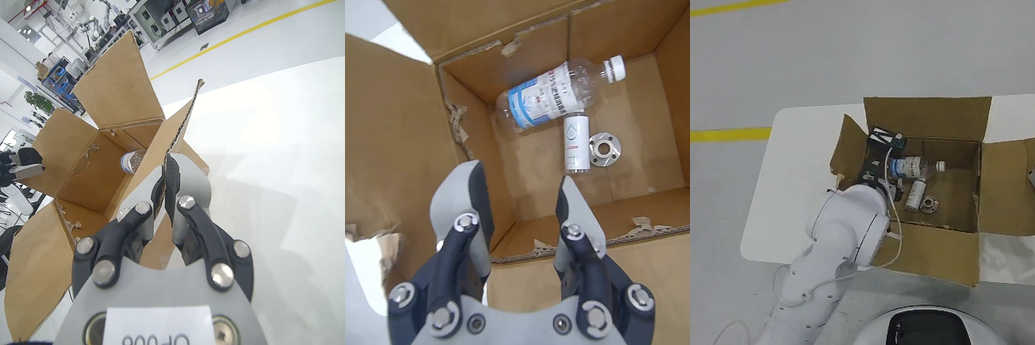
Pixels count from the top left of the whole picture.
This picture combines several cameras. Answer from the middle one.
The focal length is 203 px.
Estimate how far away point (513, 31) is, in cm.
20.2
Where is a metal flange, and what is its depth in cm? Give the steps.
Position in the image: (605, 149)
Opposite edges: (605, 132), (605, 167)
Size in the image = 167 - 132 = 35 px
Physical size ~ 5.4 cm
Depth = focal length * physical size / size in the image = 203 * 5.4 / 35 = 31.3 cm
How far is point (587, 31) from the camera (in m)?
0.22
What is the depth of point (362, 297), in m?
1.22
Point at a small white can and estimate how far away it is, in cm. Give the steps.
Position in the image: (577, 142)
Opposite edges: (576, 113), (577, 173)
Size in the image = sqrt((577 - 576)**2 + (173 - 113)**2) = 60 px
Physical size ~ 8.7 cm
Depth = focal length * physical size / size in the image = 203 * 8.7 / 60 = 29.4 cm
